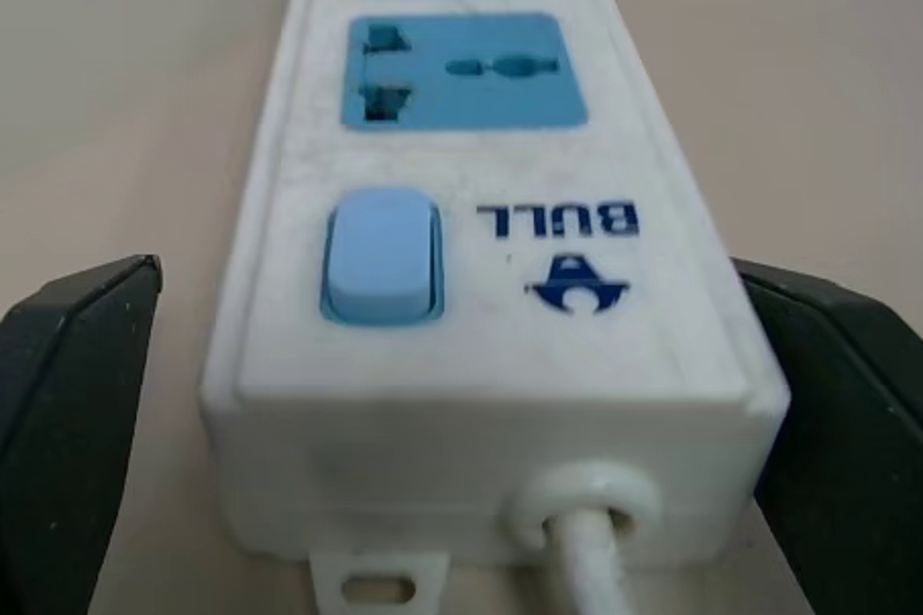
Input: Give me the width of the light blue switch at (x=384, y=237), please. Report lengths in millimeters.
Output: Approximately 11 millimeters
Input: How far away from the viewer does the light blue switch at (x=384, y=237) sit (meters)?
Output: Approximately 0.084 meters
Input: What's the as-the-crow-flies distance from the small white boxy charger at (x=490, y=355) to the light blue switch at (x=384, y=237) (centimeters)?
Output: Approximately 1.7 centimeters
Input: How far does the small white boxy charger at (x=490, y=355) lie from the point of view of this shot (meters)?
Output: Approximately 0.075 meters
